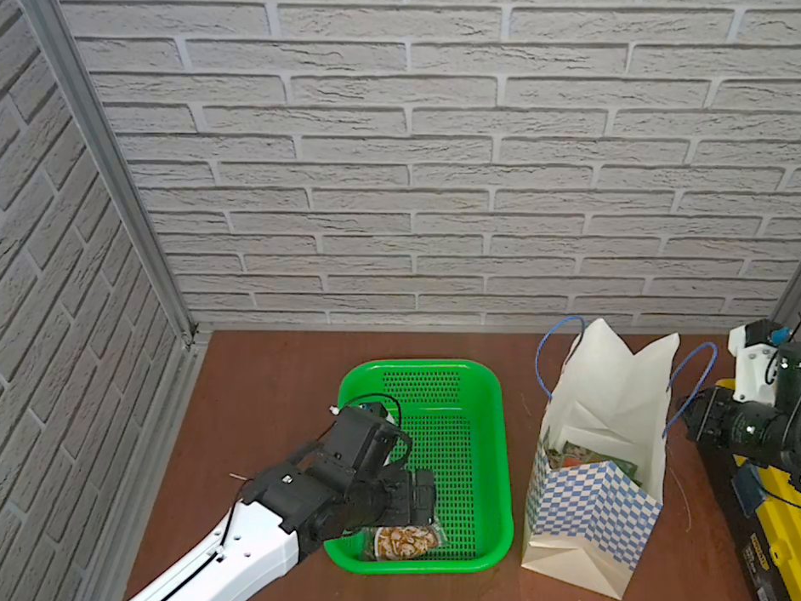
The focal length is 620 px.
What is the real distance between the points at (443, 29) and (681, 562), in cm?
83.4
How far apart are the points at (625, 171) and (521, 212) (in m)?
0.179
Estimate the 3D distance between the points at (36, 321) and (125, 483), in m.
0.348
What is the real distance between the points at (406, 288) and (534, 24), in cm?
50.6
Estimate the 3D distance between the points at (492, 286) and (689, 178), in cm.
38.6
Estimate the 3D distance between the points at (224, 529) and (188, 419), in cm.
64.8
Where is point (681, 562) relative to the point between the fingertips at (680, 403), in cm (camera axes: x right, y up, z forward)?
6.7, -24.3, 17.5
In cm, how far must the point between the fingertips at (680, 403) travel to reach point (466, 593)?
40.6
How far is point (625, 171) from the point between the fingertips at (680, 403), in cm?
44.7
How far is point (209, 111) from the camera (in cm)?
92.5
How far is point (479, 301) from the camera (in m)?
1.217
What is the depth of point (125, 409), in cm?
104.7
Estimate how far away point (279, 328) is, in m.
1.243
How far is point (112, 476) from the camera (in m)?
1.014
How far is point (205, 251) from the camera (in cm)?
112.5
